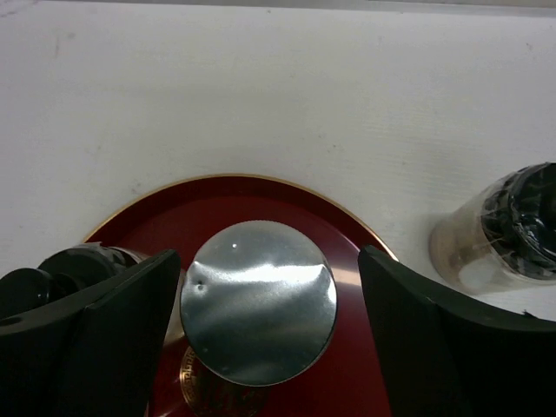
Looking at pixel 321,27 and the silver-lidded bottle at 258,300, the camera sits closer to the silver-lidded bottle at 258,300.
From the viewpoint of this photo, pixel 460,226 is 221 mm away.
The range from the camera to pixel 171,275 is 129 mm.
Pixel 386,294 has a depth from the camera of 100 mm.
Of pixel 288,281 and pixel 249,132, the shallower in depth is pixel 288,281.
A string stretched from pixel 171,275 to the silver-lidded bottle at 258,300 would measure 36 mm.
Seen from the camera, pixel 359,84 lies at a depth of 315 mm.
